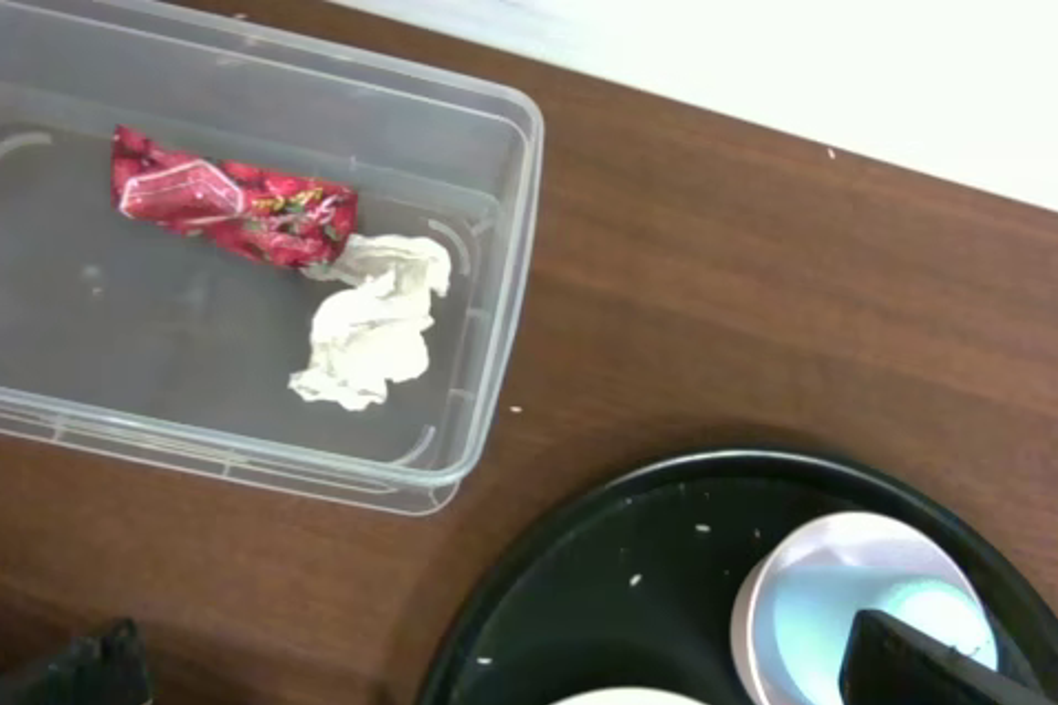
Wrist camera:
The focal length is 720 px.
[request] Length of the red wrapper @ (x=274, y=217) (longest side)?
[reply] 133 millimeters.
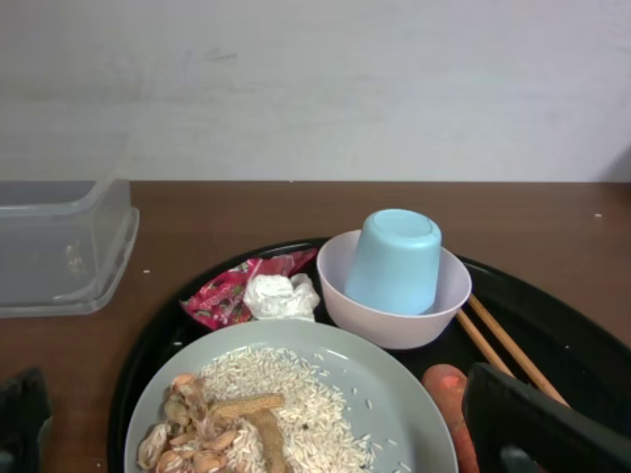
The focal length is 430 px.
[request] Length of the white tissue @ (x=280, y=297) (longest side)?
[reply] 61 millimeters.
